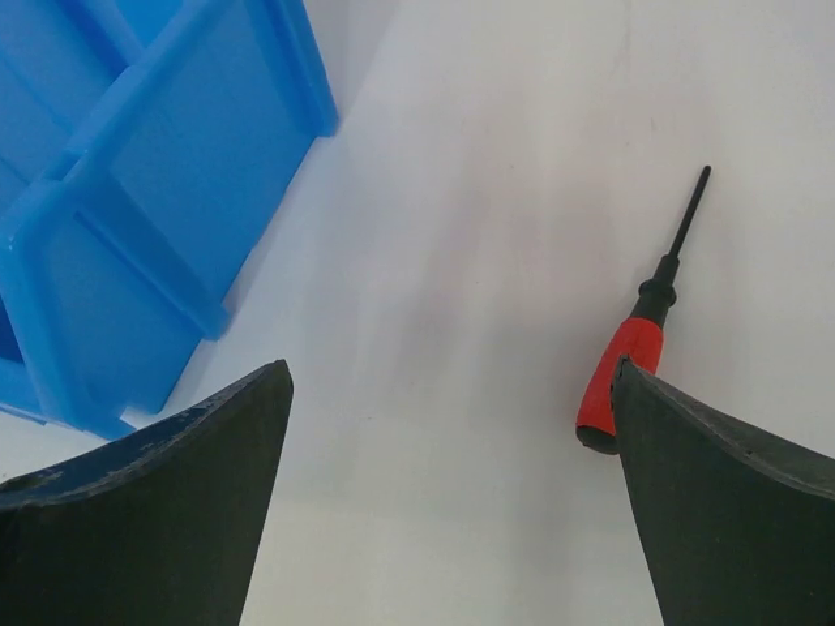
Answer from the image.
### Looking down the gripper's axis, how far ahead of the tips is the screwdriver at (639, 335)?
Approx. 0.055 m.

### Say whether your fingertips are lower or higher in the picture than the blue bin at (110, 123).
Lower.

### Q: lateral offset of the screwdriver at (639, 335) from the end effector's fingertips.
Right 0.076 m.

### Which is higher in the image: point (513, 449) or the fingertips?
The fingertips.

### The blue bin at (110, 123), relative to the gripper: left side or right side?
Left.

